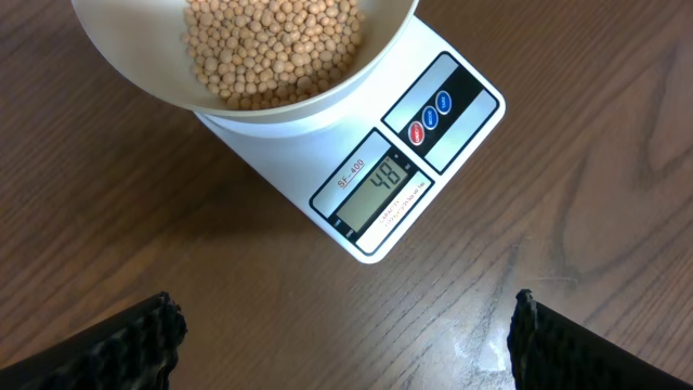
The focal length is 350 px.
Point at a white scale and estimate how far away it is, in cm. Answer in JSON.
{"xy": [362, 172], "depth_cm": 23.7}
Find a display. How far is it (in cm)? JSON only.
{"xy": [386, 179], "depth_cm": 23.8}
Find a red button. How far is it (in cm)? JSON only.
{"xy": [417, 134], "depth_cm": 24.1}
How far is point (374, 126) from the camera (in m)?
0.24
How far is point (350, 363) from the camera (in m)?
0.24
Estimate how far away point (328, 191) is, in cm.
23.4
